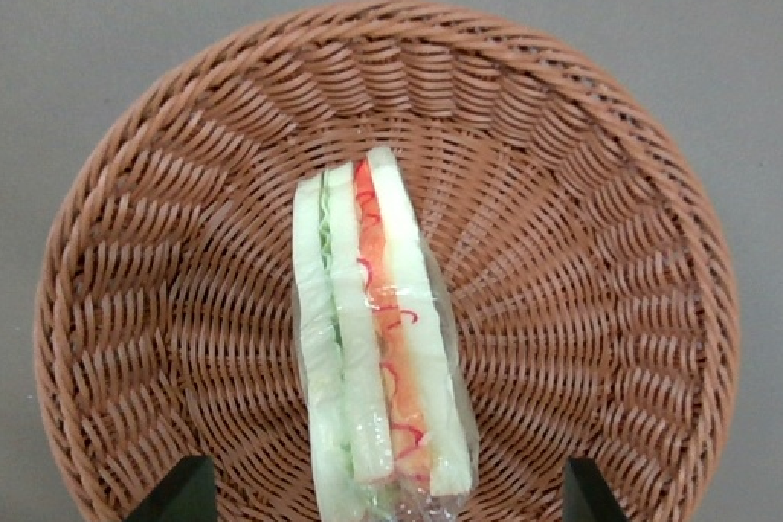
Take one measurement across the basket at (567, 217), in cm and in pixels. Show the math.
Physical span ≈ 28.8 cm
Edge pixels: (35, 316), (736, 316)
Apparent span = 736 − 35 = 701 px
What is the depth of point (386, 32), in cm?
22.7
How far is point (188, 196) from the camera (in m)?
0.27
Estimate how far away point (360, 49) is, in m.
0.24
